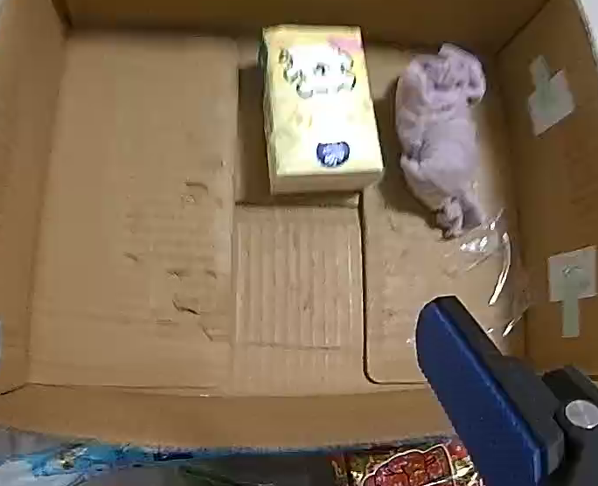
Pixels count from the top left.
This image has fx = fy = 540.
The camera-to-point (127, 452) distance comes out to 28.4 centimeters.
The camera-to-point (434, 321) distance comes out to 11.4 centimeters.
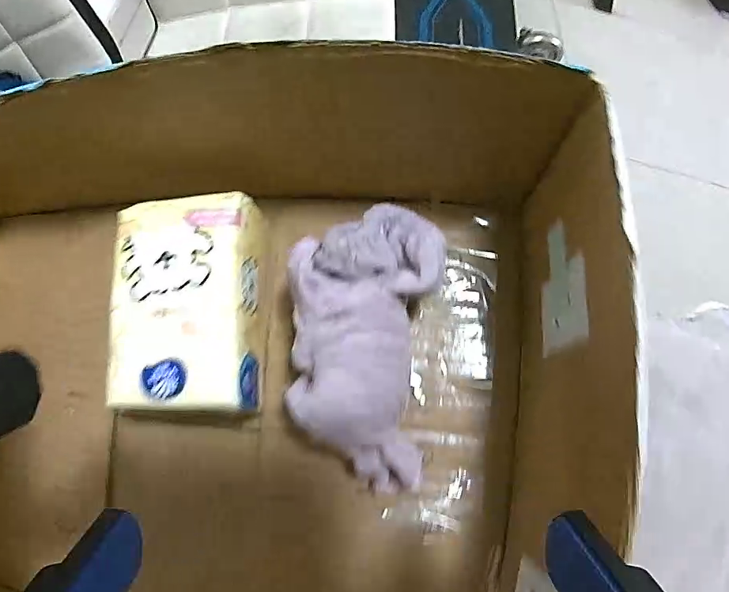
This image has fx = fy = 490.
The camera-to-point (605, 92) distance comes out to 13.5 centimeters.
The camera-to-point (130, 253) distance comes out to 19.6 centimeters.
